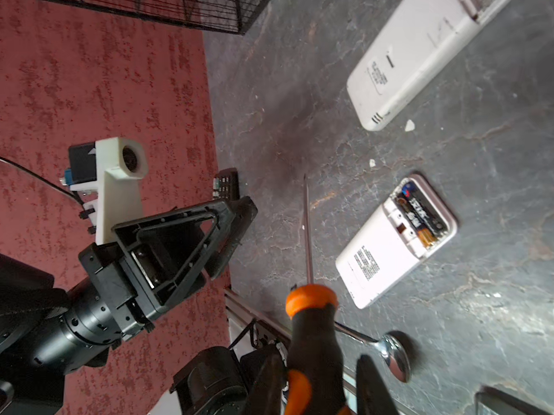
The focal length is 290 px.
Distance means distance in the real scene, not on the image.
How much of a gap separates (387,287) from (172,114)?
2.014ft

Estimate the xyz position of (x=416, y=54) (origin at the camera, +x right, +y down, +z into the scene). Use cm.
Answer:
(9.6, -9.8, 18.6)

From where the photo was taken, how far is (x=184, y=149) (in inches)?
27.46

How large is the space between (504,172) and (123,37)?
73.6cm

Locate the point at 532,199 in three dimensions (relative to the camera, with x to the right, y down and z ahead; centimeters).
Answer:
(14.7, -0.4, 14.7)

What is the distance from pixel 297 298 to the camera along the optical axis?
0.104m

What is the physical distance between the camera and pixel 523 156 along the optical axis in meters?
0.149

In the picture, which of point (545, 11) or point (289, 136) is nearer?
point (545, 11)

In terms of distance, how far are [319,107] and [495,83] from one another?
0.182 meters

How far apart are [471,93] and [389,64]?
63 mm

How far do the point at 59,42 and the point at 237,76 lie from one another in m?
0.361

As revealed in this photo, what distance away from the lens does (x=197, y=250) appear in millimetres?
215

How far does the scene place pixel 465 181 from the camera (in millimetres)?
180

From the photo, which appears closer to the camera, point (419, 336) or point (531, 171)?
point (531, 171)

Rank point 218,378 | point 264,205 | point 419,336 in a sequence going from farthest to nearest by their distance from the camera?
1. point 264,205
2. point 218,378
3. point 419,336

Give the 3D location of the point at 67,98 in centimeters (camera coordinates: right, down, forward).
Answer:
(-39.2, -19.5, 60.6)

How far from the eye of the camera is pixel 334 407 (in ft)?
0.228

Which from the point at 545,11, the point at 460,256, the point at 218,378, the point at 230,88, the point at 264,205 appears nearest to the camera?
the point at 545,11

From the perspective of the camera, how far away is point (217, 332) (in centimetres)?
72.4

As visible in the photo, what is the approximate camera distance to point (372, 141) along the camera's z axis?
251 millimetres

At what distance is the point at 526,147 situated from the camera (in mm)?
147

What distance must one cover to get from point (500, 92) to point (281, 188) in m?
0.290

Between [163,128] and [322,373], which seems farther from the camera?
[163,128]
